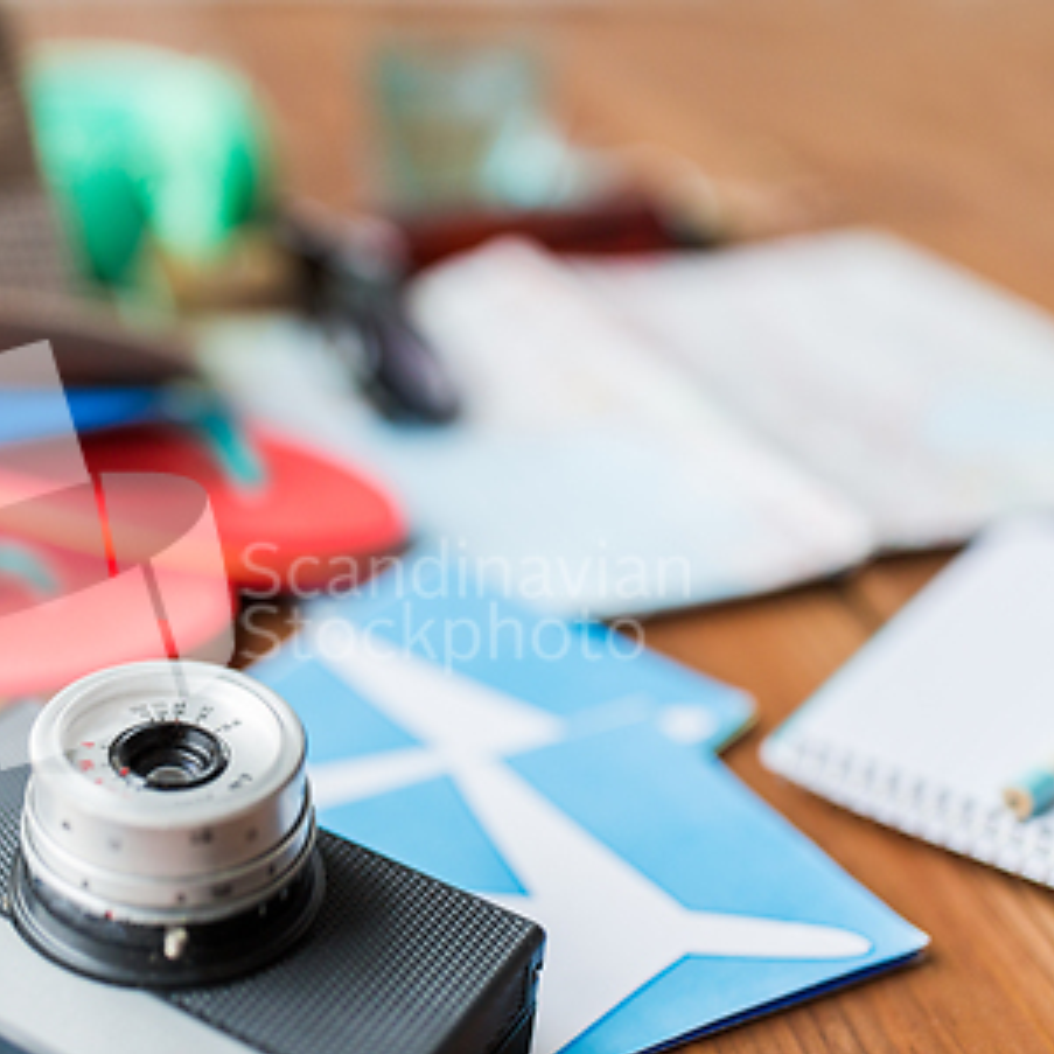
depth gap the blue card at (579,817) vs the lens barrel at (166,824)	9.5 cm
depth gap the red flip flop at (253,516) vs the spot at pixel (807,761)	8.1 cm
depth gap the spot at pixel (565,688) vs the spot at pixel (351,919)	11.9 cm
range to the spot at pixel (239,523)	52.1 cm
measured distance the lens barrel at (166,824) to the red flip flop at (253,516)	19.8 cm
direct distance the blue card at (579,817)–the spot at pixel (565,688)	5.0 cm
